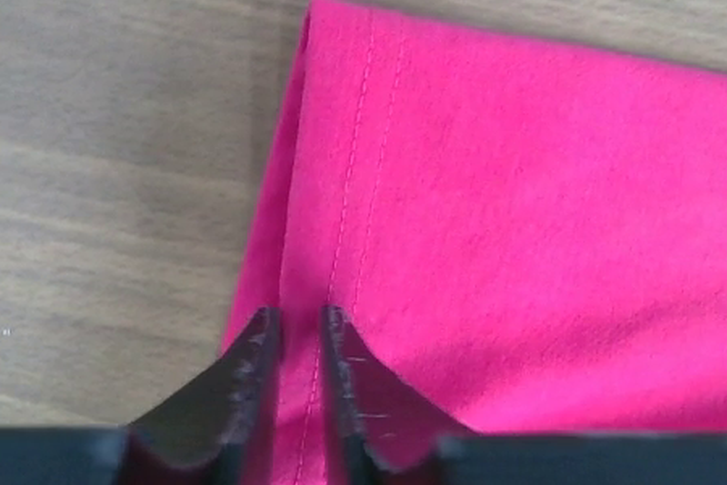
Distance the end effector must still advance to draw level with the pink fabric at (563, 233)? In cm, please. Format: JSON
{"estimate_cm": 1.7}

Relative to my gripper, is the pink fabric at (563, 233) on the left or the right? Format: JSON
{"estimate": "right"}

